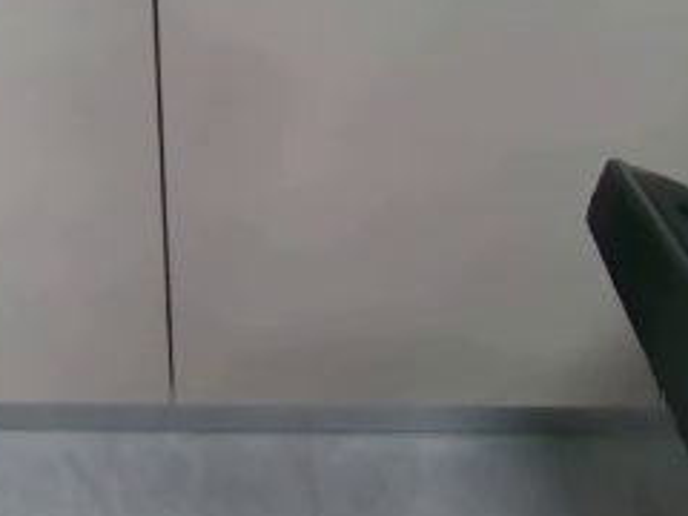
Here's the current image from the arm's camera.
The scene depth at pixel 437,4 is 22.0 inches.
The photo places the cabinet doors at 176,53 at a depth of 22.0 inches.
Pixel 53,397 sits 30.6 inches from the camera.
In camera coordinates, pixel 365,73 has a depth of 23.1 inches.
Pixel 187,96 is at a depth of 22.9 inches.
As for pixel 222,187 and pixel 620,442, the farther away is pixel 620,442.
